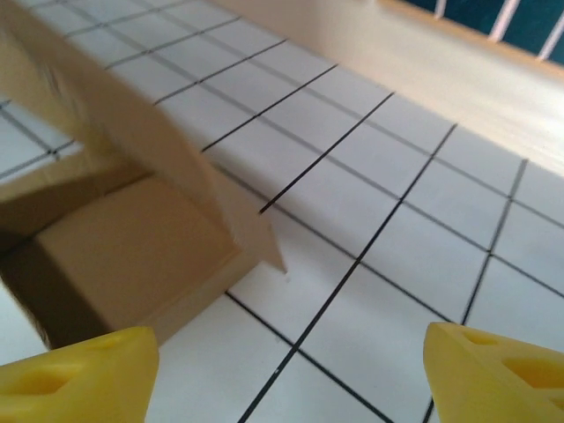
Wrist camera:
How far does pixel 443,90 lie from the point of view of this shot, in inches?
18.5in, roughly.
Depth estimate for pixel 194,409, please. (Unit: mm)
222mm, roughly.
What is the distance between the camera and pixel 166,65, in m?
0.471m or so.
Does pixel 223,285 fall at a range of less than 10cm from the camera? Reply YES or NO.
NO.
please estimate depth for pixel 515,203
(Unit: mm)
Its depth is about 398mm.
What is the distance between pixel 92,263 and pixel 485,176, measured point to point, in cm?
Best guess: 43.2cm.
